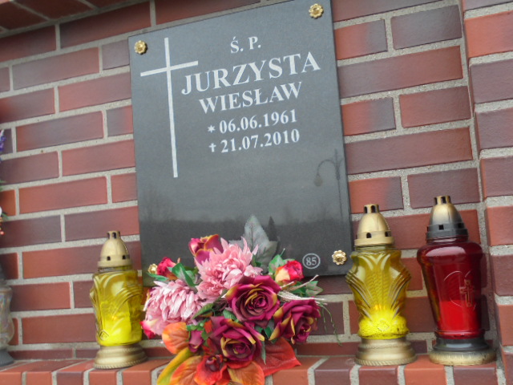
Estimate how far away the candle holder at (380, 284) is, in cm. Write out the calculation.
Opposite edges: (372, 203), (385, 365)
Actual size ≈ 29.5 cm
Apparent size = √((385 − 372)² + (365 − 203)²) = 163 px
Focal length ≈ 560 px
Distance = focal length × actual size / apparent size = 560 × 29.5 / 163 = 101.3 cm
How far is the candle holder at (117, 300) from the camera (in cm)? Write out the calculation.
Opposite edges: (113, 230), (121, 368)
Actual size ≈ 29.3 cm
Apparent size = √((121 − 113)² + (368 − 230)²) = 138 px
Distance = focal length × actual size / apparent size = 560 × 29.3 / 138 = 118.9 cm
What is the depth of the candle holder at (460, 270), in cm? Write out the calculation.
Opposite edges: (442, 196), (464, 366)
Actual size ≈ 29.6 cm
Apparent size = √((464 − 442)² + (366 − 196)²) = 171 px
Distance = focal length × actual size / apparent size = 560 × 29.6 / 171 = 96.9 cm
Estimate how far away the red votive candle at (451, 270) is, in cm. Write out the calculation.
Opposite edges: (442, 195), (462, 365)
Actual size ≈ 29.6 cm
Apparent size = √((462 − 442)² + (365 − 195)²) = 171 px
Distance = focal length × actual size / apparent size = 560 × 29.6 / 171 = 96.9 cm
